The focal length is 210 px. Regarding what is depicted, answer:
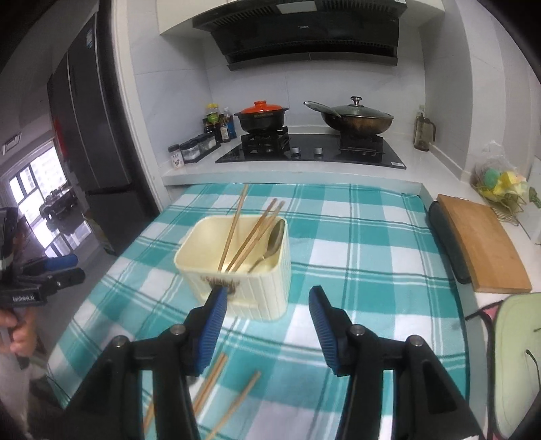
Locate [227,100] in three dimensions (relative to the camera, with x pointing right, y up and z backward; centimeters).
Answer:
(-23.8, 80.4, -104.8)

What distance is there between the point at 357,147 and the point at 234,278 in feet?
2.422

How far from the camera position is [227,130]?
107.5cm

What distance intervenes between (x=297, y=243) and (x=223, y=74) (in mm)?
1120

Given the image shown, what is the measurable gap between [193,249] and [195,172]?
0.541 meters

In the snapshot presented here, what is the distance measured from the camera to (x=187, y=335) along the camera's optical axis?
0.076m

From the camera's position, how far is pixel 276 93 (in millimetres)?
958

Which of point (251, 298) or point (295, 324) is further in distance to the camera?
point (295, 324)

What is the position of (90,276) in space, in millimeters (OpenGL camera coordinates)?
(-1757, -420, -1490)

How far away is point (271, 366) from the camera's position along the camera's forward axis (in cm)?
26.1

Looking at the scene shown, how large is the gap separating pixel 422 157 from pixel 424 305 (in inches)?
28.84

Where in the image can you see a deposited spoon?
(276, 239)

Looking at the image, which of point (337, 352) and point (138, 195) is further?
point (138, 195)

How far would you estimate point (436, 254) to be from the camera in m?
0.360

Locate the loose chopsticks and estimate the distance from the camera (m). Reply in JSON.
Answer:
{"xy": [211, 381], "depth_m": 0.243}

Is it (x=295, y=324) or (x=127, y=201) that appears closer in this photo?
(x=295, y=324)

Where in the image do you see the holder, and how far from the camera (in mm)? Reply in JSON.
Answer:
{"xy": [239, 274], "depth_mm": 252}

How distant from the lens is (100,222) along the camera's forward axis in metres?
1.267

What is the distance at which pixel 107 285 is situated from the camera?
42.0 cm

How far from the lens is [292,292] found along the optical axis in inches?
14.28
